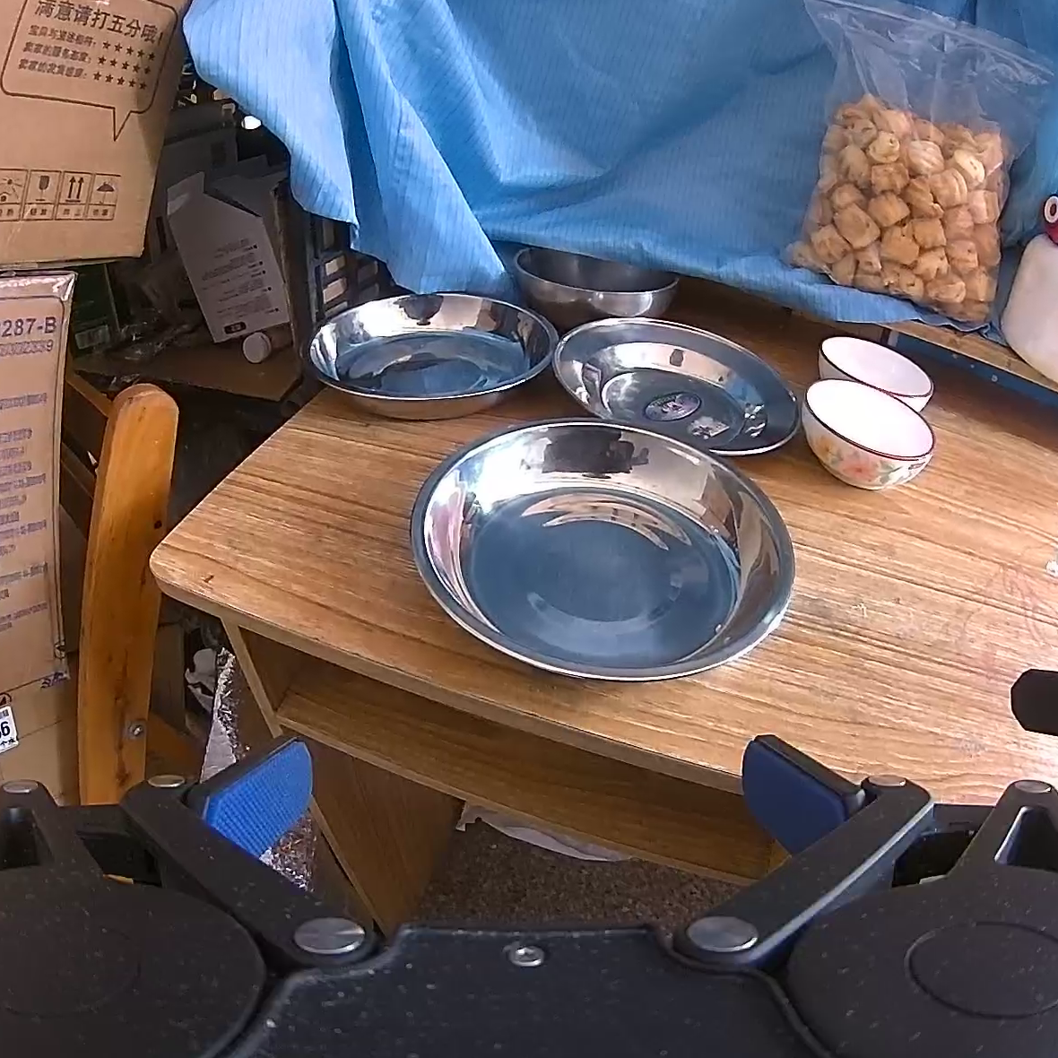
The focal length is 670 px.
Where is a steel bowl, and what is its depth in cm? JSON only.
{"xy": [586, 547], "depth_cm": 29.8}
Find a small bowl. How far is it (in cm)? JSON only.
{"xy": [845, 409], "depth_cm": 37.4}
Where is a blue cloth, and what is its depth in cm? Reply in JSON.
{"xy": [616, 109], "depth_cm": 41.4}
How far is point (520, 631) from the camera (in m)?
0.25
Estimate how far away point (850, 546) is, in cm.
31.6
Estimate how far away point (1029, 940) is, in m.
0.05
